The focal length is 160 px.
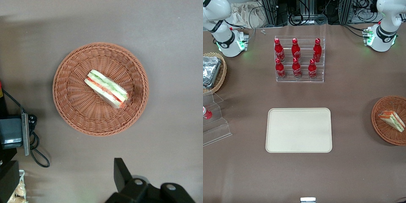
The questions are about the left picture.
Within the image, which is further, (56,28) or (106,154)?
(106,154)

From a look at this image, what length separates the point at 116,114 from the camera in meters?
0.562

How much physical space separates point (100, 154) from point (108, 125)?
0.147 meters

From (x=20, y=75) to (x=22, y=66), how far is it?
32 millimetres

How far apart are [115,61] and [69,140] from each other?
1.077 feet

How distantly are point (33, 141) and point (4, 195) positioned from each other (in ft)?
1.746

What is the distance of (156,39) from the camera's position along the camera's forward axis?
0.513 metres

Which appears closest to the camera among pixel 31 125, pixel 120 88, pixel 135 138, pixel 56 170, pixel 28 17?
pixel 120 88

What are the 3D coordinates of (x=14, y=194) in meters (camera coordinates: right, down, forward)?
(-0.359, 0.384, 0.641)

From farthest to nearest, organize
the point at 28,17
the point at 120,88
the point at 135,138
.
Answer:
the point at 135,138
the point at 28,17
the point at 120,88

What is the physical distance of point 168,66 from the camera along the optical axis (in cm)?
53.6

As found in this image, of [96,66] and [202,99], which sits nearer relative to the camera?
[96,66]

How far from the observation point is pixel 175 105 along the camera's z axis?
57.3 cm

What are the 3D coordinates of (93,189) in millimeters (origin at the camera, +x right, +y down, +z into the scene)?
(-35, 366, 675)

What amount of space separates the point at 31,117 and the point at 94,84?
258mm

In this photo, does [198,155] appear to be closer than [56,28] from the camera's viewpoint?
No

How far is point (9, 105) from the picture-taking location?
0.567 metres

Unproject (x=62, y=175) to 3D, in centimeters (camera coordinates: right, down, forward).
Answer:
(-16.1, 30.3, 65.6)

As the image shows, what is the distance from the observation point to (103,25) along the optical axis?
0.500 metres

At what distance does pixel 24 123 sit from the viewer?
20.02 inches

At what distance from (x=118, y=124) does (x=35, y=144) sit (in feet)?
1.082

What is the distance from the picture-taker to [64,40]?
51.0cm

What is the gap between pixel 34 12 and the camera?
0.486 meters
